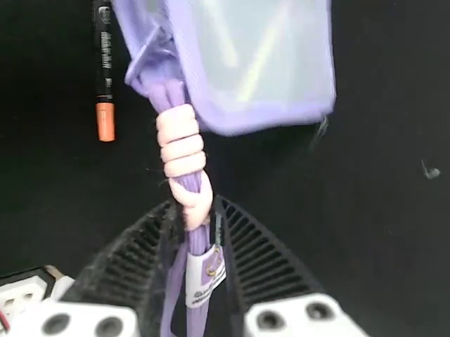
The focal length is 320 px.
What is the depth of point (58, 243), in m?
0.212
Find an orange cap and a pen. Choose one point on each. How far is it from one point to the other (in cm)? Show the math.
Orange cap: at (105, 109), depth ≈ 21.6 cm
Pen: at (100, 15), depth ≈ 21.5 cm
Difference across the image ≈ 6.3 cm
Depth difference = 21.6 - 21.5 = 0.1 cm
Distance = sqrt(difference across the image^2 + depth difference^2) = sqrt(6.3^2 + 0.1^2) = 6.3 cm
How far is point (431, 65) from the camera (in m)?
0.355
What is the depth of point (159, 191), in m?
0.238
